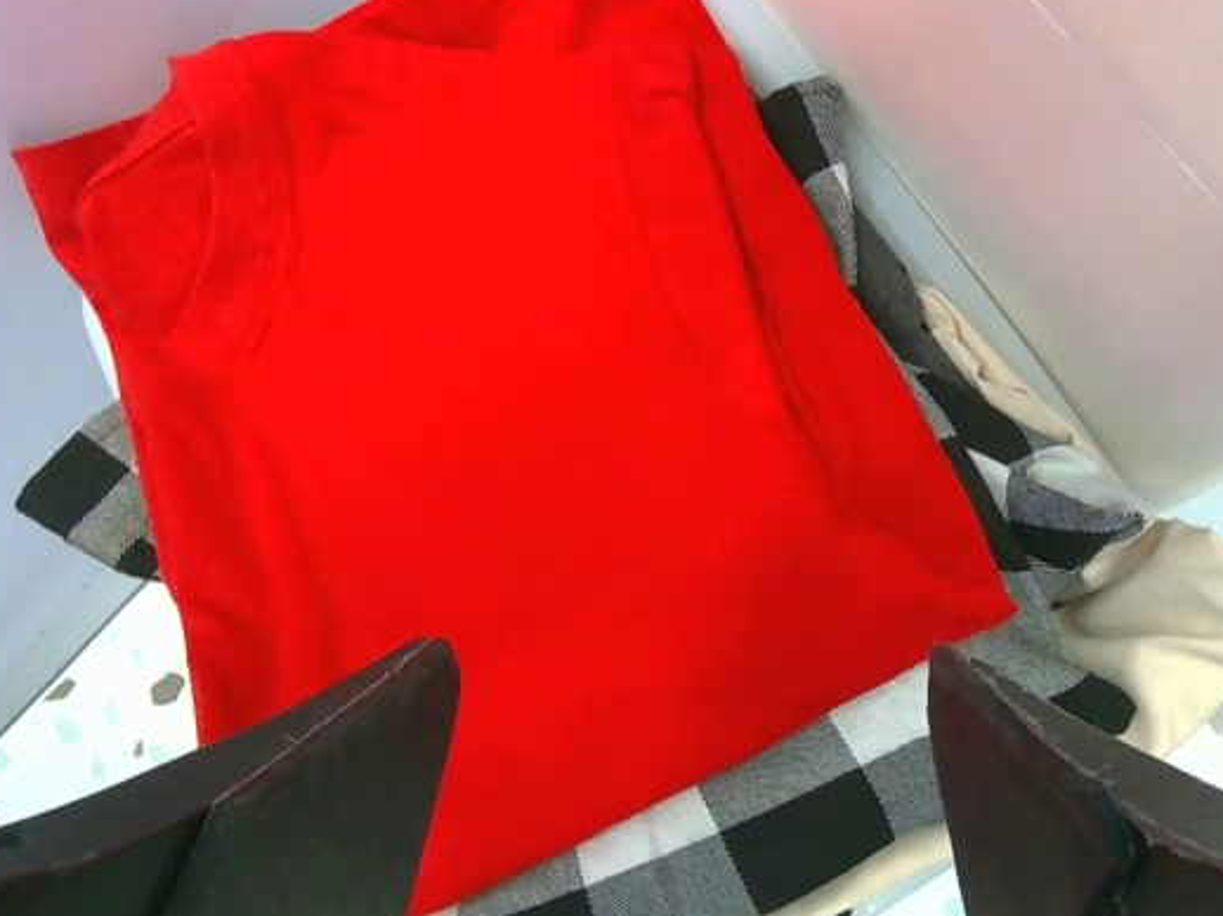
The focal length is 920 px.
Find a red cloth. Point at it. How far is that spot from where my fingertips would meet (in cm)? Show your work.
Where the fingertips would meet: at (688, 658), depth ≈ 14.8 cm
Red cloth: at (501, 362), depth ≈ 29.5 cm
Forward = object depth − fingertip depth = 29.5 − 14.8 = 14.7 cm
Right of the fingertips ≈ -6.8 cm
Down from the fingertips ≈ -7.0 cm
Total distance = √(forward² + right² + down²) = √(14.7² + (-6.8)² + (-7.0)²) = 17.6 cm
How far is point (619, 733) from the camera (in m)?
0.240
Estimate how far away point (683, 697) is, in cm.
23.5
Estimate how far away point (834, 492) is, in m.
0.238
